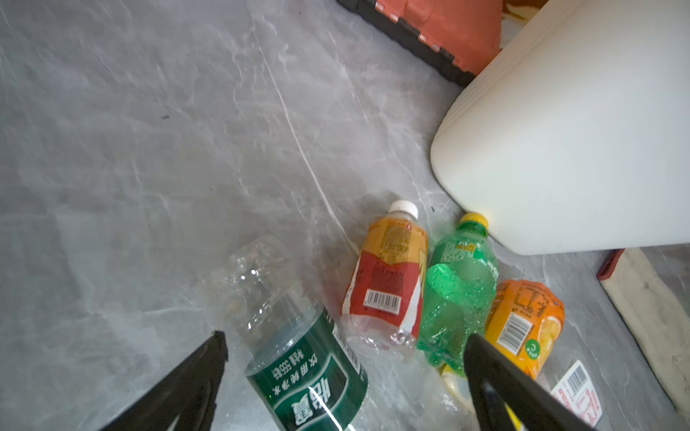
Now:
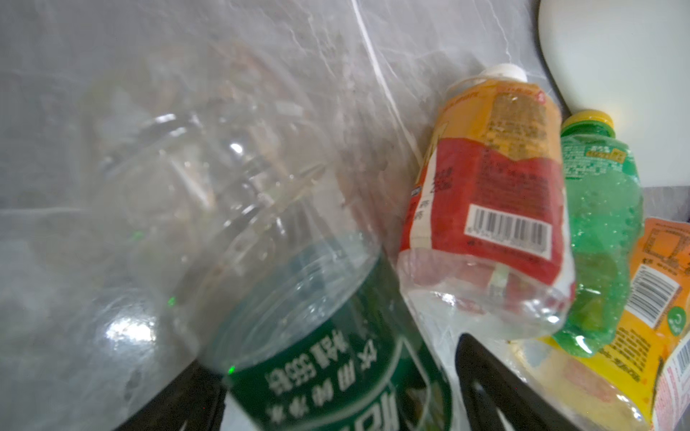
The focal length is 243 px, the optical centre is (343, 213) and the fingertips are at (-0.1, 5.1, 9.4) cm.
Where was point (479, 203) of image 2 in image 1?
[371, 288]
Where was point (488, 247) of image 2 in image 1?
[373, 310]
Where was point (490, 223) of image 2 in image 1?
[375, 298]
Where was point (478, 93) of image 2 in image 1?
[379, 225]
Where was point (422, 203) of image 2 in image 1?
[350, 289]
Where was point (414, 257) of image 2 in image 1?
[344, 318]
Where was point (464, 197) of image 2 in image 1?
[365, 285]
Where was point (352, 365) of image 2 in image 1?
[306, 364]
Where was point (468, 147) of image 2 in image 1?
[370, 257]
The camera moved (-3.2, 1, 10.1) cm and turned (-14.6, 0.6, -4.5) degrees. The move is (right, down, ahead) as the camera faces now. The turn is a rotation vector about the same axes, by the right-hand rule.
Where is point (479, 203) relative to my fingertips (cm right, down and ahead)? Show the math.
Match in image 1: (371, 288)
Lens distortion: small
Corrected for the turn = (371, 288) rotated by (14.6, -0.6, 4.5) degrees = (364, 226)
Shift in x = 364 - 479 = -115 px
Pixels from centre = 364 - 343 = 21 px
Depth = (focal length · move right - pixels from centre · move ahead) / shift = (243 · (-3.2) - 21 · 10.1) / (-115) = (-777.6 - 212.1) / (-115) = -989.7 / (-115) = 8.6 cm
Right of the camera = (x - centre x) · depth / focal length = (479 - 343) · 8.6 / 243 = 4.8 cm
Down from the camera = (y - centre y) · depth / focal length = (203 - 213) · 8.6 / 243 = -0.4 cm
From the fingertips = (right, down, depth) - fingertips = (4.8, -0.4, 8.6) - (-0.1, 5.1, 9.4) = (4.9, -5.5, -0.8) cm
Would closing now pinch that exact spot? no
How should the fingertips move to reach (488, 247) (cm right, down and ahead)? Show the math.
Match in image 1: (373, 310)
Lens distortion: small
Corrected for the turn = (373, 310) rotated by (14.6, -0.6, 4.5) degrees = (364, 245)
Shift in x = 364 - 488 = -124 px
Pixels from centre = 364 - 343 = 21 px
Depth = (focal length · move right - pixels from centre · move ahead) / shift = (243 · (-3.2) - 21 · 10.1) / (-124) = (-777.6 - 212.1) / (-124) = -989.7 / (-124) = 8.0 cm
Right of the camera = (x - centre x) · depth / focal length = (488 - 343) · 8.0 / 243 = 4.8 cm
Down from the camera = (y - centre y) · depth / focal length = (247 - 213) · 8.0 / 243 = 1.1 cm
From the fingertips = (right, down, depth) - fingertips = (4.8, 1.1, 8.0) - (-0.1, 5.1, 9.4) = (4.9, -4.0, -1.4) cm
Would closing now pinch that exact spot? no
